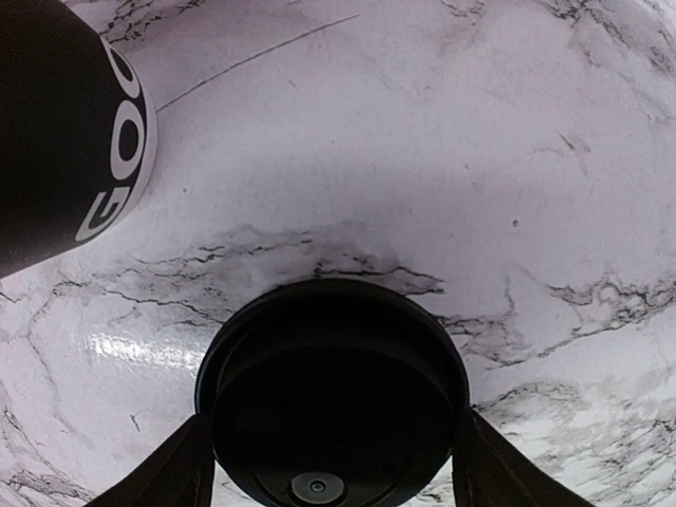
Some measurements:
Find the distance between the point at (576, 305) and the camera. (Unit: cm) About 10.8 cm.
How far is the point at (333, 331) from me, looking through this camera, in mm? About 81 mm.
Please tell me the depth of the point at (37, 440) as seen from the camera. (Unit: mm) About 119 mm.
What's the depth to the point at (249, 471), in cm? About 8.0 cm.
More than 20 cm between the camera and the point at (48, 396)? No.
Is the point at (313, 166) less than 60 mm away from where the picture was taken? No.
